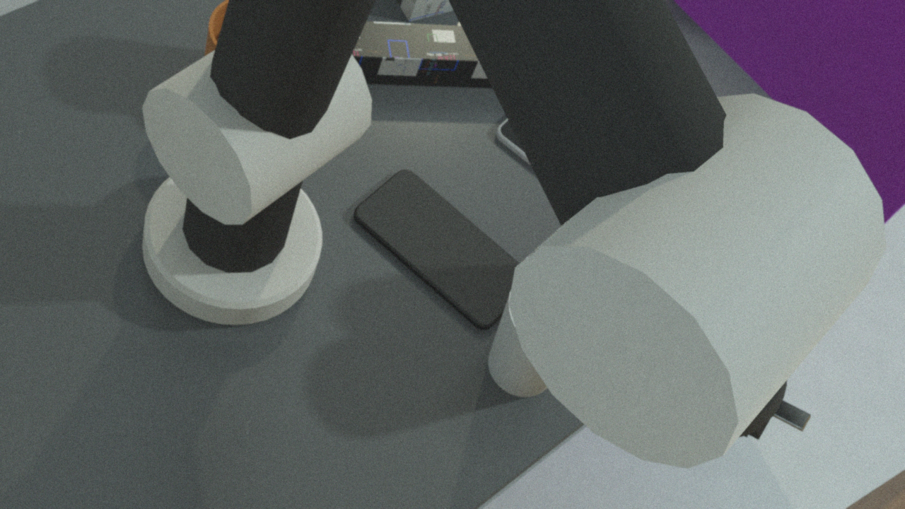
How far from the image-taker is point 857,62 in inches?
59.29

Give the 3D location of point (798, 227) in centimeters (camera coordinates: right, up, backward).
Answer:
(13.3, 1.0, -48.9)

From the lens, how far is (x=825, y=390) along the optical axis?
2075 millimetres

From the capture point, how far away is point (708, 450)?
49.3 centimetres

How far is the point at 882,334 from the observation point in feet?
7.100

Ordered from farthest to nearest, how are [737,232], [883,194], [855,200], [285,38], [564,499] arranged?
1. [564,499]
2. [883,194]
3. [285,38]
4. [855,200]
5. [737,232]

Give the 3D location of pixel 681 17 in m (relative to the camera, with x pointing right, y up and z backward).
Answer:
(0.239, 0.247, -1.325)

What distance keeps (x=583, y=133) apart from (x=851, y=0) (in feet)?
3.522

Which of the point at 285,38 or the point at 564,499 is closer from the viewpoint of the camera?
the point at 285,38

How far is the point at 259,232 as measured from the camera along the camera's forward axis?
954 millimetres

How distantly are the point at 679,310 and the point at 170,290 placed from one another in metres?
0.619

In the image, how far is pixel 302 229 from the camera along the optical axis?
1.037 m

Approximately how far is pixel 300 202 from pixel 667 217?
0.608 meters

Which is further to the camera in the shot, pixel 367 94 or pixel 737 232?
pixel 367 94

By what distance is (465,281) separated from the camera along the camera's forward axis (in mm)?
1084

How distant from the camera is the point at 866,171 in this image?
1574mm

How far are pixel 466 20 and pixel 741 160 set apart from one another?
0.135 m
